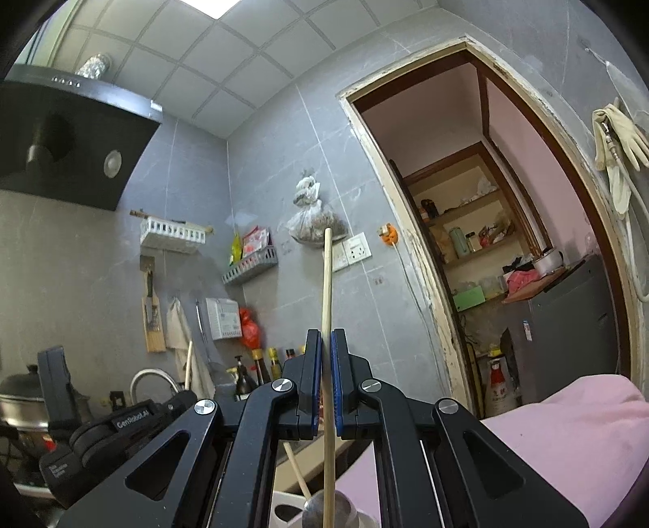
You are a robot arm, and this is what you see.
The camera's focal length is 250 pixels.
[request] Range to point (195, 205)? Use millimetres.
[reply] About 1047 millimeters from the camera.
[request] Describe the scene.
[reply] A gripper holds a thin wooden stick upright in a kitchen with grey tiled walls. Baskets, utensils and bottles line the wall on the left, below and beside a dark range hood. On the right, a doorway opens onto a pink-walled area with cluttered shelves.
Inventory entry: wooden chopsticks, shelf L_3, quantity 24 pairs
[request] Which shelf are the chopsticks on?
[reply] The chopsticks are on shelf L_3.
[request] distance the doorway @ (486, 252) and point (291, 220)
Use millimetres.
[reply] ~1638 millimeters
[request] I need to know which of point (177, 127) and the doorway @ (486, 252) is farther from the camera.
[reply] Probably the doorway @ (486, 252).
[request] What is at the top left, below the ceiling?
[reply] A black range hood
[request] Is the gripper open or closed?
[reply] Closed on a thin stick
